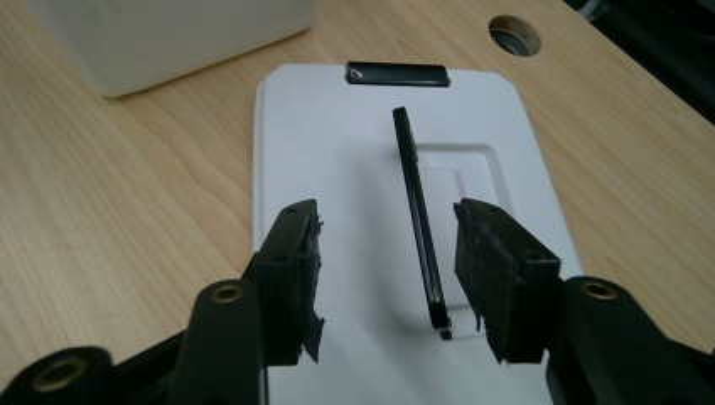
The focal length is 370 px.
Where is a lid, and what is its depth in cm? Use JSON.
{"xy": [338, 152], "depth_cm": 20.9}
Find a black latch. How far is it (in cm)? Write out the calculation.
Location: (397, 75)
Opposite edges: (346, 72), (447, 76)
Apparent size = sqrt((447 - 346)**2 + (76 - 72)**2) = 101 px
Actual size ~ 6.9 cm
Depth = focal length * actual size / apparent size = 370 * 6.9 / 101 = 25.3 cm
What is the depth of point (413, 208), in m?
0.19
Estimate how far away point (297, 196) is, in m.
0.19
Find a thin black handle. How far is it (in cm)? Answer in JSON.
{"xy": [417, 203], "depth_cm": 19.1}
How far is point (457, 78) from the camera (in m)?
0.25
